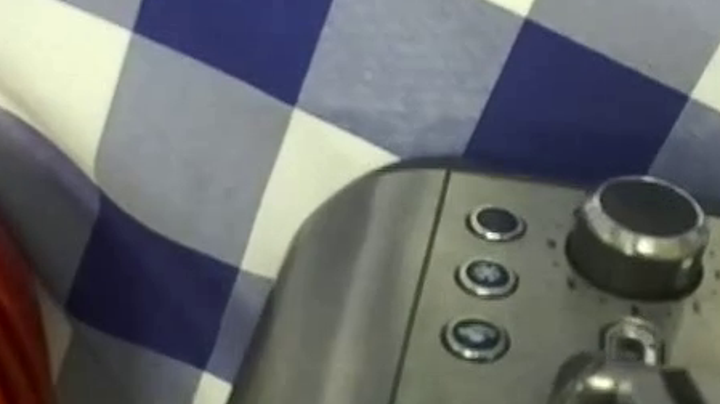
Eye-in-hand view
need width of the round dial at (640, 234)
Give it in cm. Roughly 2.4 cm.
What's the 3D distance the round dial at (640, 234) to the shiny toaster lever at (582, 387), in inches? Roughly 1.5 in.
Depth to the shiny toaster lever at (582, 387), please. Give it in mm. Roughly 185 mm.
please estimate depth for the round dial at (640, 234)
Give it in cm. Roughly 21.1 cm.
